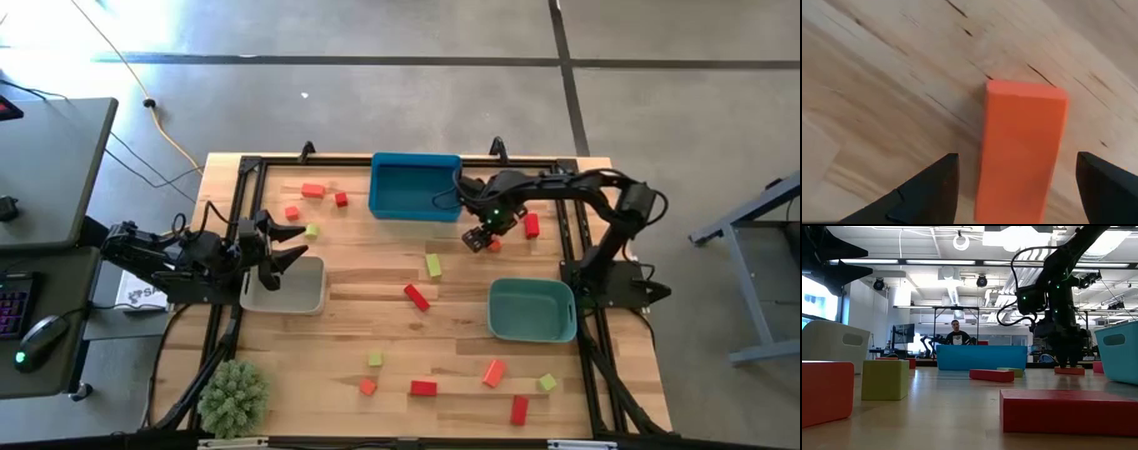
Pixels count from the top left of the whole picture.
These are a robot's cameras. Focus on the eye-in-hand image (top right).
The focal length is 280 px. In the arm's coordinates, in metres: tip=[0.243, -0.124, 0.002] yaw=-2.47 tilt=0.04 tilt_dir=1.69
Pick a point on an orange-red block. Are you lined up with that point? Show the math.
Orange-red block: at (1019, 151)
Where the gripper would land: (1020, 163)
Gap right in the picture ~ -0.001 m
Gap up in the picture ~ 0.007 m
Picture right, in the arm's axes = (cos(yaw), sin(yaw)) = (cos(-2.47), sin(-2.47)) = (-0.783, -0.622)
Picture up, in the arm's axes = (-sin(yaw), cos(yaw)) = (0.622, -0.783)
Move = gap right * picture right + gap up * picture up = -0.001 * (-0.783, -0.622) + 0.007 * (0.622, -0.783) = (0.005, -0.005) m
Goal = tip + move = (0.243, -0.124) + (0.005, -0.005) = (0.248, -0.129) m
Distance to move = sqrt(0.005**2 + (-0.005)**2) = 0.007 m
Lined up (within 0.02 m)? 0.007 < 0.02, so yes
